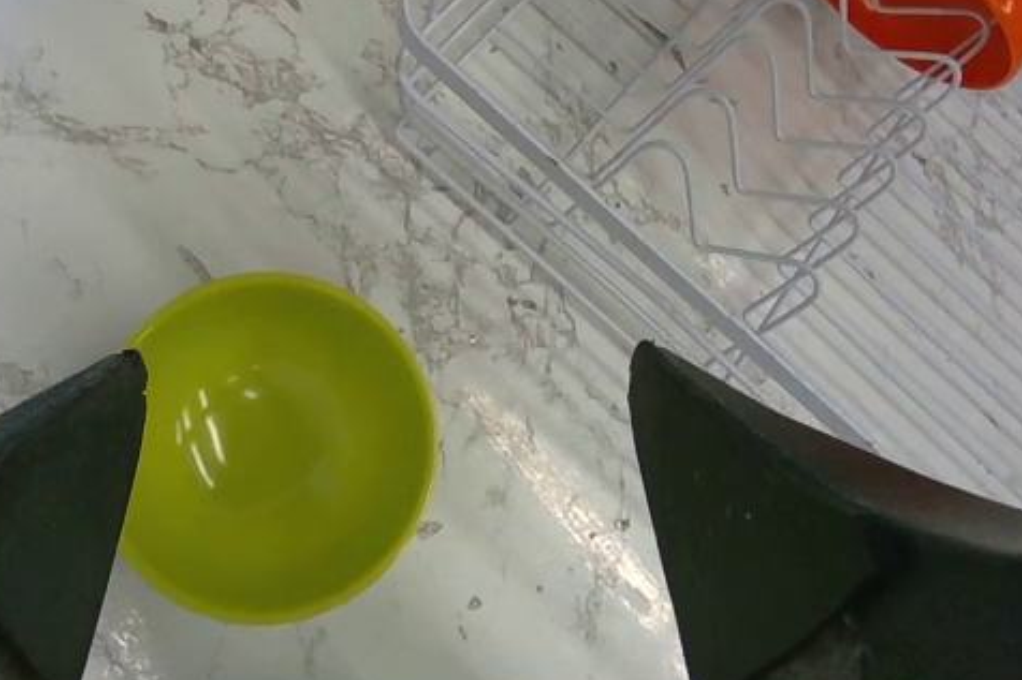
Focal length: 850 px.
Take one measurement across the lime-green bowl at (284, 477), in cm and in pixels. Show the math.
True span ≈ 11.0 cm
Opposite edges: (274, 621), (290, 274)
Span in pixels = √((290 - 274)² + (621 - 274)²) = 347 px
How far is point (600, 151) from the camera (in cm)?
39.1
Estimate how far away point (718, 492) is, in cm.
10.8
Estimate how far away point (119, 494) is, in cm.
13.5
